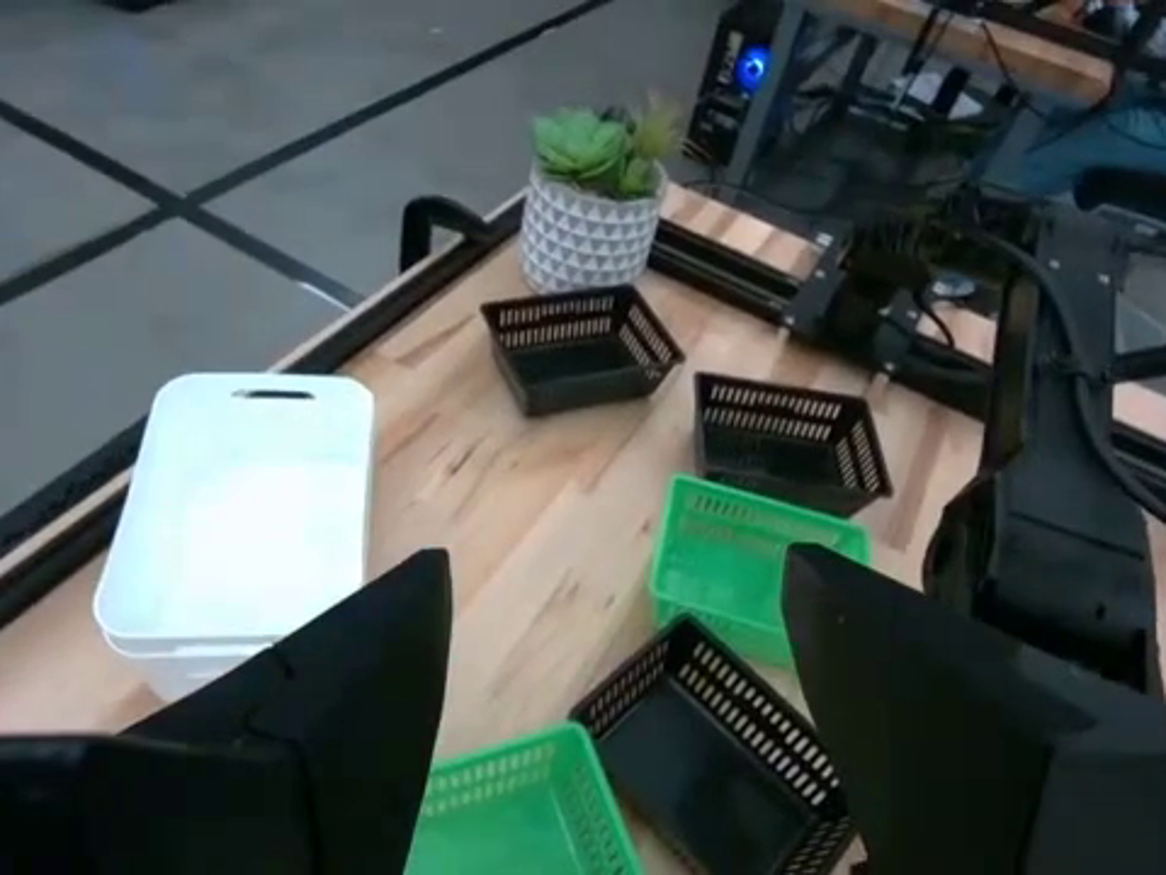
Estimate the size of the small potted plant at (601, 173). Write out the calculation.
Physical span ~ 16.7 cm
Edges: (587, 288), (610, 109)
Span in pixels = sqrt((610 - 587)**2 + (288 - 109)**2) = 180 px
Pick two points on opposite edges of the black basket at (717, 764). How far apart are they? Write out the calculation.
Physical span ~ 11.2 cm
Edges: (660, 831), (788, 703)
Span in pixels = sqrt((788 - 660)**2 + (831 - 703)**2) = 181 px
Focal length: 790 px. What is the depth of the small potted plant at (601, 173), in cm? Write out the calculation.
Distance from the camera = focal length * physical span / span in pixels = 790 * 16.7 / 180 = 73.3 cm
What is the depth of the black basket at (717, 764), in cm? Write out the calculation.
Distance from the camera = focal length * physical span / span in pixels = 790 * 11.2 / 181 = 48.9 cm
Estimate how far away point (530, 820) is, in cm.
46.4
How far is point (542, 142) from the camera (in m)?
0.730
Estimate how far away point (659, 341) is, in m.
0.720
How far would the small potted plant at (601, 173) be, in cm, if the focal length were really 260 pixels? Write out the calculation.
Distance from the camera = focal length * physical span / span in pixels = 260 * 16.7 / 180 = 24.1 cm
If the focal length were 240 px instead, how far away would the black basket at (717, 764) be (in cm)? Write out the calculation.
Distance from the camera = focal length * physical span / span in pixels = 240 * 11.2 / 181 = 14.9 cm
